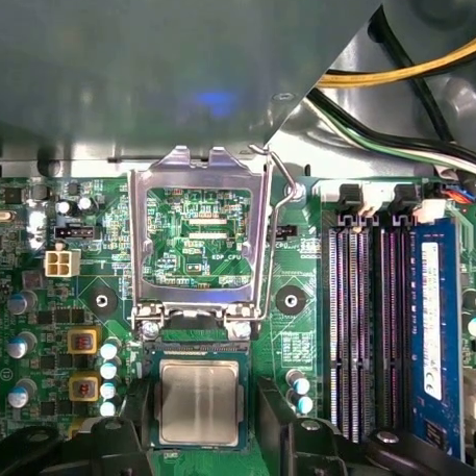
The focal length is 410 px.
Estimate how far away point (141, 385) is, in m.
0.151
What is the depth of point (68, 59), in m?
0.081
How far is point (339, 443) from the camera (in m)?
0.106
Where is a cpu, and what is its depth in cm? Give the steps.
Pixel: (201, 393)
Edge pixels: (199, 359), (199, 446)
Size in the image = 446 - 359 = 87 px
True size ≈ 3.4 cm
Depth = focal length × true size / size in the image = 410 × 3.4 / 87 = 16.0 cm
